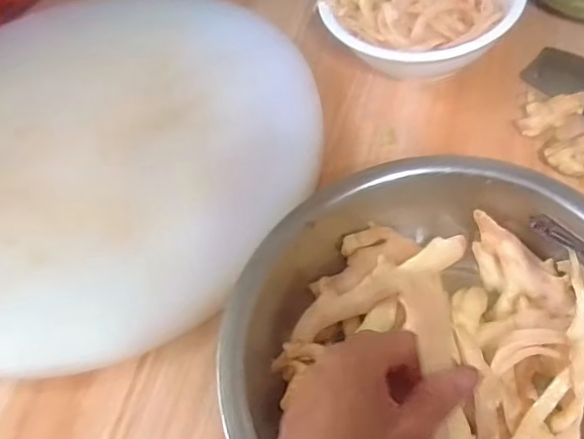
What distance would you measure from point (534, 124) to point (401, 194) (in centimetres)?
14.9

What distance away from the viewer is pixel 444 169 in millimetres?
417

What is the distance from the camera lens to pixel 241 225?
1.741ft

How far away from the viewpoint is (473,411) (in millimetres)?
360

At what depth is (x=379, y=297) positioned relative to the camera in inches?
16.74

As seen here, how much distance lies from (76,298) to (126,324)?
4.8 centimetres

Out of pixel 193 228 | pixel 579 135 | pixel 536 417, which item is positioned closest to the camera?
pixel 536 417

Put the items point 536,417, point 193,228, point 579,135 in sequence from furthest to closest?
1. point 193,228
2. point 579,135
3. point 536,417

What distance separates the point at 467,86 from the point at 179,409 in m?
0.38

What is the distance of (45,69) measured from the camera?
0.59 metres

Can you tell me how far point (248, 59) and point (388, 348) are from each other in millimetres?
349

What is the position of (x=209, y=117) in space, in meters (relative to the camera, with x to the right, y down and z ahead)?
(-0.070, -0.093, 0.566)

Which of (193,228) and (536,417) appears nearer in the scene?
(536,417)

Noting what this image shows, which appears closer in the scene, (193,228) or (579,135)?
(579,135)

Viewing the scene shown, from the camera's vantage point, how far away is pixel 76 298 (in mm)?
508

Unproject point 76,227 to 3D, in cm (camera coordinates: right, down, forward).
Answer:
(-17.8, 0.9, 54.3)

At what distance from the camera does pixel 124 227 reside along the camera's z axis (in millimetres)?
545

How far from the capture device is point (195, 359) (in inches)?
18.54

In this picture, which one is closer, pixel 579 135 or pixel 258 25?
pixel 579 135

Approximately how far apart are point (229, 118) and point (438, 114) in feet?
0.64

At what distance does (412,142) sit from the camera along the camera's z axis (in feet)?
1.70

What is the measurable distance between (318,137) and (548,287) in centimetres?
25.2

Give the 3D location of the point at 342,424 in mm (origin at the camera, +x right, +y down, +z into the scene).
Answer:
(25, 96, 266)
